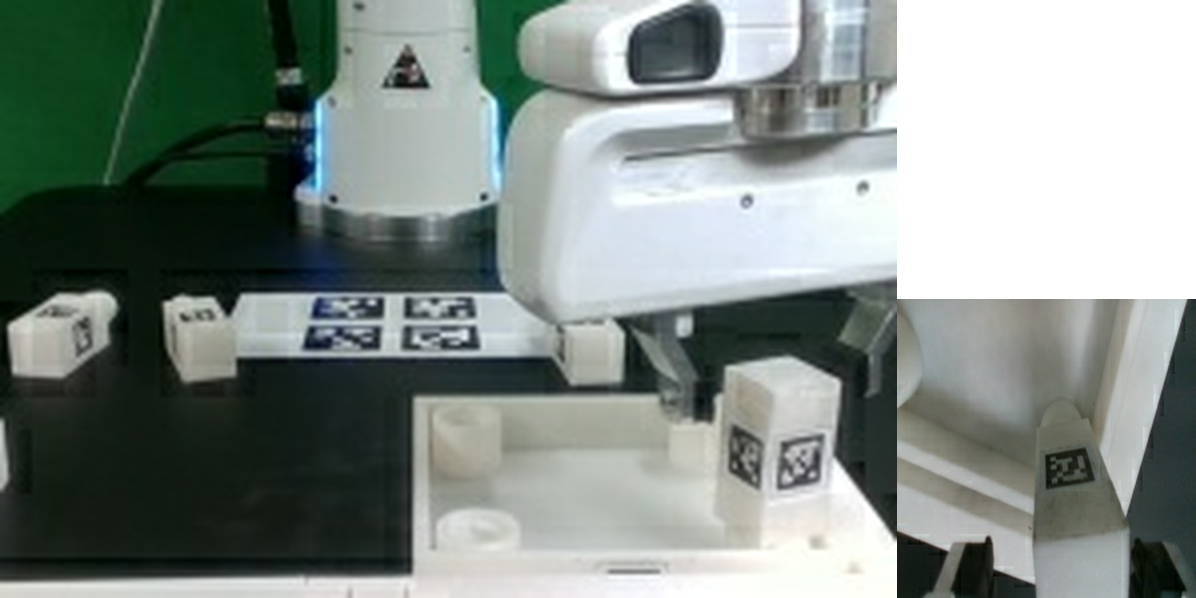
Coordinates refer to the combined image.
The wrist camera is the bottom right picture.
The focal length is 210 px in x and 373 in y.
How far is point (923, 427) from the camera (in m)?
0.14
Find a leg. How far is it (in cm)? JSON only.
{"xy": [1075, 499], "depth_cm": 7.4}
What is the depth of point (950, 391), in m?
0.14
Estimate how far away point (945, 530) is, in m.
0.14
